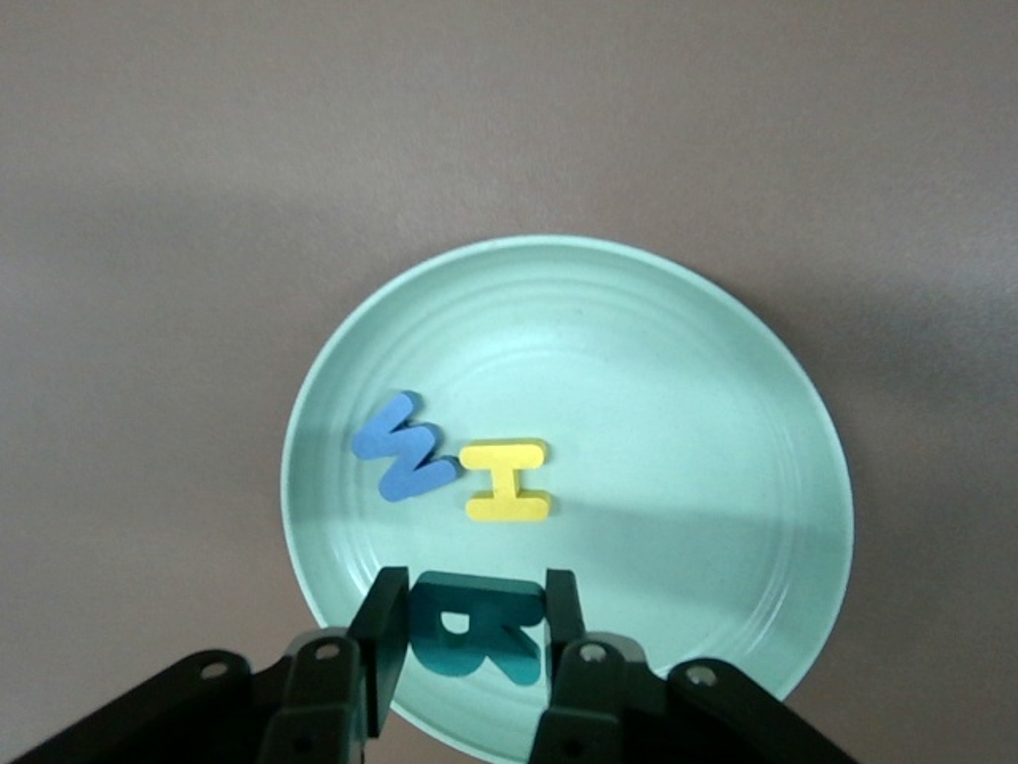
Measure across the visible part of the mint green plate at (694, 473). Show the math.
Real size ≈ 19.0 cm
Edges: (294, 406), (850, 493)
Size in pixels = √((850 - 294)² + (493 - 406)²) = 563 px
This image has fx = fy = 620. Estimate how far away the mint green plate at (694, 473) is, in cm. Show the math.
Distance from the camera = focal length × real size / size in pixels = 620 × 19.0 / 563 = 20.9 cm
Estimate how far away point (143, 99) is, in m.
0.241
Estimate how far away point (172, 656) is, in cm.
29.4
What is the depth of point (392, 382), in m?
0.234
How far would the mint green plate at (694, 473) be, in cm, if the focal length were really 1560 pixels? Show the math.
Distance from the camera = focal length × real size / size in pixels = 1560 × 19.0 / 563 = 52.6 cm
